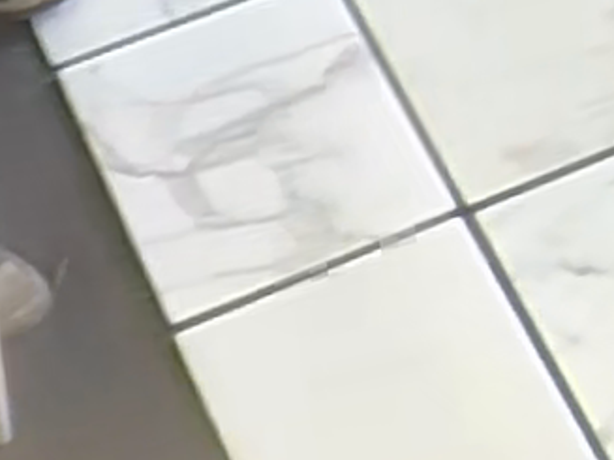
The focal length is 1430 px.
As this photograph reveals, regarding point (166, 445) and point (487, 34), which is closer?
point (166, 445)

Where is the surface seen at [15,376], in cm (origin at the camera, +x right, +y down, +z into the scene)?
(-26.8, 13.5, 131.2)

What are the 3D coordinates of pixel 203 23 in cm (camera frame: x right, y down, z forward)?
(-10.0, -19.9, 139.2)

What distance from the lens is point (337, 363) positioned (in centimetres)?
128.3

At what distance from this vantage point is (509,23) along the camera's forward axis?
1.41 m

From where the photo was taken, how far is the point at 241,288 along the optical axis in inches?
51.53

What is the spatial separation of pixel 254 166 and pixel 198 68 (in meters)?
0.11

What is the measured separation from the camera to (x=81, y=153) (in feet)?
4.49

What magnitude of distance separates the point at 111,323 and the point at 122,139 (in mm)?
177

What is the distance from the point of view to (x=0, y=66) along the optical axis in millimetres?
1383

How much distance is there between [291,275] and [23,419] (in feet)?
0.91

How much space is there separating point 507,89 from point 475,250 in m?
0.17

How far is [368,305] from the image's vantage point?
4.278 feet

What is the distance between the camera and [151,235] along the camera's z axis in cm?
132.9

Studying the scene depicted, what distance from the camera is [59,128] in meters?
1.38

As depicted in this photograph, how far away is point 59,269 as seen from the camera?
1317mm

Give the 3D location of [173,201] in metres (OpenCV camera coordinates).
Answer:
(-0.125, -0.026, 1.345)

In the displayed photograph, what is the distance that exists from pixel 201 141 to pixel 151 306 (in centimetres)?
16.6

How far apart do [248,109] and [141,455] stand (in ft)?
1.13
